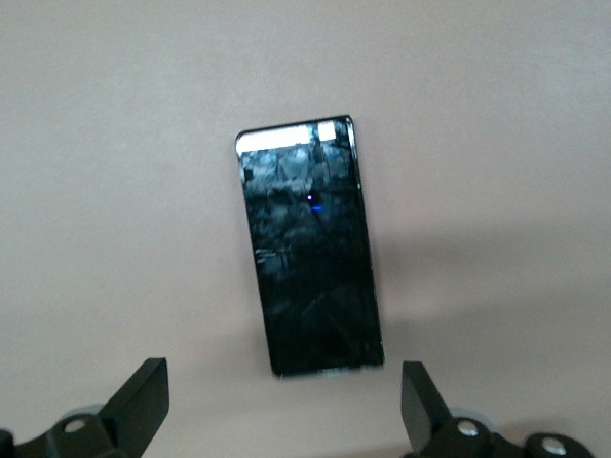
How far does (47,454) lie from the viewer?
0.099 metres

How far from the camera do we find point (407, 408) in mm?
139

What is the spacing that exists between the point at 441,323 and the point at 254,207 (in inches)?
5.59

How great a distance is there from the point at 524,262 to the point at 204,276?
8.13 inches

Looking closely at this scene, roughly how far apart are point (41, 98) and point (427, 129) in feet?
0.792

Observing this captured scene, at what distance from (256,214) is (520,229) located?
0.551ft

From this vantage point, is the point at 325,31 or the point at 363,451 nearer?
the point at 325,31

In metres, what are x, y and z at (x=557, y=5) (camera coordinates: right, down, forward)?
(0.154, -0.136, 0.236)

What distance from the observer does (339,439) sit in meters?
0.267

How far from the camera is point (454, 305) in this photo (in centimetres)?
25.6

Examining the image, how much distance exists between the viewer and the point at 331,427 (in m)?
0.266

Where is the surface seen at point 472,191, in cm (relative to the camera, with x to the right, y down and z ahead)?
(10.6, -2.4, 24.8)

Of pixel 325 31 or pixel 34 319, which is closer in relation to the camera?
pixel 325 31

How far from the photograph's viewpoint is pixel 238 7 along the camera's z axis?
9.47 inches

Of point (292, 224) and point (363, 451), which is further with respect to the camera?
point (363, 451)

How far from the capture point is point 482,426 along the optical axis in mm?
104

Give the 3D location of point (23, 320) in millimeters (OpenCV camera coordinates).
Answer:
(-186, 60, 264)

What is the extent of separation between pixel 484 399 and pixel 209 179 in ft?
0.760

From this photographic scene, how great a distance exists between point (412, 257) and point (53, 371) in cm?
24.8

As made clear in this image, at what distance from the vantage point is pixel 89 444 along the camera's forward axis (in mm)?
101

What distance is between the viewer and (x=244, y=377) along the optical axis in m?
0.264
